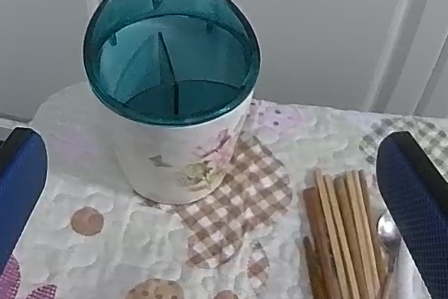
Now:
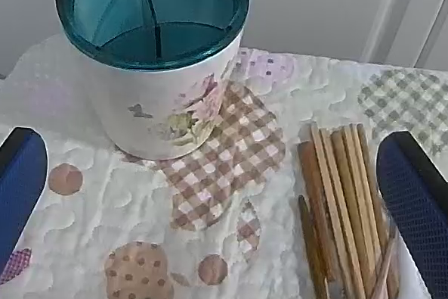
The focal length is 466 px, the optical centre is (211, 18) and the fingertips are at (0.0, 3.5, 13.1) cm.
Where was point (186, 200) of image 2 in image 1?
[200, 241]
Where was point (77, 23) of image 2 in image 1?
[102, 79]
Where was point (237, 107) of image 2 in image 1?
[247, 155]
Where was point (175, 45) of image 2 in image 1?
[192, 101]
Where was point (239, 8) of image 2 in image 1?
[251, 69]
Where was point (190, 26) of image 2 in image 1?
[206, 83]
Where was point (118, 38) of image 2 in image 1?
[140, 95]
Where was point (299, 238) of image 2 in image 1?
[305, 275]
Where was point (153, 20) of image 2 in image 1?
[172, 77]
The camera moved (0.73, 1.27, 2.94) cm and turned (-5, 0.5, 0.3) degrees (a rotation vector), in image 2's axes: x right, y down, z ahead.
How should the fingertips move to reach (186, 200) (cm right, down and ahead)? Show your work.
Same point in image 1: (200, 241)
Lens distortion: too large to triangulate
Depth by eye ≈ 30.7 cm
Right of the camera ≈ -1.7 cm
Down from the camera ≈ 12.7 cm
From the fingertips = (right, down, depth) − fingertips = (-1.7, 12.7, 30.7) − (0.0, 3.5, 13.1) = (-1.7, 9.2, 17.6) cm
Would the fingertips close on that exact spot? no
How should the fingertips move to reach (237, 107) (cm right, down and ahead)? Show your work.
Same point in image 1: (247, 155)
Lens distortion: small
With the camera's turn undone = (247, 155) rotated by (5, -0.5, -0.3) degrees = (243, 112)
Shift in x = 243 − 237 = 6 px, too small to triangulate
Depth by eye ≈ 37.6 cm
Right of the camera = (x − centre x) × depth / focal length = (237 − 211) × 37.6 / 466 = 2.1 cm
Down from the camera = (y − centre y) × depth / focal length = (107 − 18) × 37.6 / 466 = 7.2 cm
From the fingertips = (right, down, depth) − fingertips = (2.1, 7.2, 37.6) − (0.0, 3.5, 13.1) = (2.1, 3.7, 24.5) cm
Would the fingertips close on that exact spot? no
